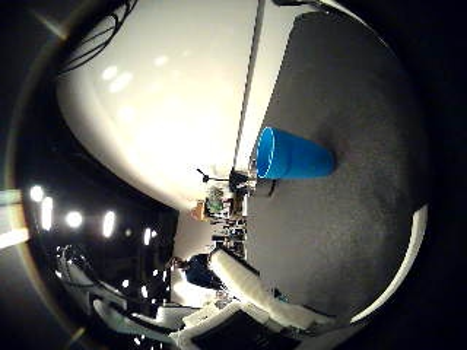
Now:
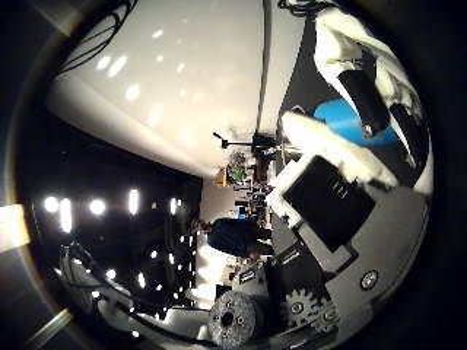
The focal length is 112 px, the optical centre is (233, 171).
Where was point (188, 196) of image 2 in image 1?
[164, 228]
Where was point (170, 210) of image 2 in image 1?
[143, 240]
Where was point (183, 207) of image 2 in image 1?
[157, 239]
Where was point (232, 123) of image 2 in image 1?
[212, 160]
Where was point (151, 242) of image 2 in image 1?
[123, 270]
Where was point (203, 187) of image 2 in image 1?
[179, 221]
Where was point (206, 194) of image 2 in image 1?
[182, 229]
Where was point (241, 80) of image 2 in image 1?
[223, 131]
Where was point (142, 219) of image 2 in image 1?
[115, 244]
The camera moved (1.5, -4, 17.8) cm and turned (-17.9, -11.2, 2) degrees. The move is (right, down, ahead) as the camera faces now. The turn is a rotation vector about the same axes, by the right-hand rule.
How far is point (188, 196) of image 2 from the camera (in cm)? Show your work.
Same point in image 1: (164, 228)
Lens distortion: too large to triangulate
Depth: about 549.1 cm
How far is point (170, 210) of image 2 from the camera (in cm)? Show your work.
Same point in image 1: (143, 240)
Lens distortion: too large to triangulate
Depth: about 406.8 cm
